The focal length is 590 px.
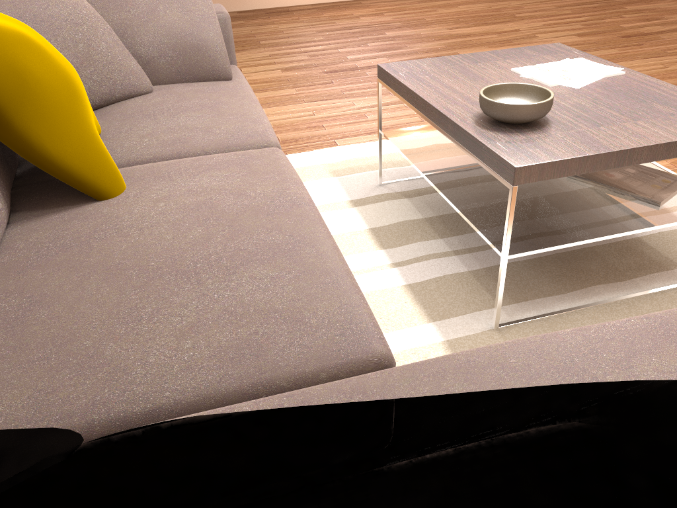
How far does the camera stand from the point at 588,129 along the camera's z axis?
68.2 inches

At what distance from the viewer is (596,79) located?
84.3 inches

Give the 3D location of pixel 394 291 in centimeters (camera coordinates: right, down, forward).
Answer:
(19, 13, 203)

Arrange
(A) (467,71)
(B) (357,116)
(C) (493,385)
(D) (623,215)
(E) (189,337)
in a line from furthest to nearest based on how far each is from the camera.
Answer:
(B) (357,116)
(A) (467,71)
(D) (623,215)
(E) (189,337)
(C) (493,385)

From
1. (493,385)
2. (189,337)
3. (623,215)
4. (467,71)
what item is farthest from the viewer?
(467,71)

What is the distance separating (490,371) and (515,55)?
1.92 m

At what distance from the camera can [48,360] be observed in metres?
0.97

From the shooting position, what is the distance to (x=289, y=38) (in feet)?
17.8

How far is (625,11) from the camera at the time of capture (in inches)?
228

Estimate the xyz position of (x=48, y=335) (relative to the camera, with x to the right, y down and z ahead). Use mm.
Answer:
(-504, 142, 1019)

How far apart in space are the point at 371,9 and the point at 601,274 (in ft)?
17.0

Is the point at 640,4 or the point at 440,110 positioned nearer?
the point at 440,110

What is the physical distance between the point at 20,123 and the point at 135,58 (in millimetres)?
956

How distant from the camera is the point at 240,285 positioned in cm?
111

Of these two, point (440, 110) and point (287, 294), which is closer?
point (287, 294)

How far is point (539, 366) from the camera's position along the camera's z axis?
0.91 m

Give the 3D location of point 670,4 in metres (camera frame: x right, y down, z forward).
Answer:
(3.38, -2.54, 5.97)

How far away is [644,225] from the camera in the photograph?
1.82 metres

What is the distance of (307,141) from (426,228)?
3.73 ft

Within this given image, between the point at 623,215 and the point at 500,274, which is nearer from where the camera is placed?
the point at 500,274

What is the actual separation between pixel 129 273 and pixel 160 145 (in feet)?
2.41

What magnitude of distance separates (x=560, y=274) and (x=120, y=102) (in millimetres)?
1662

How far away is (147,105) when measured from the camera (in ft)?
6.66
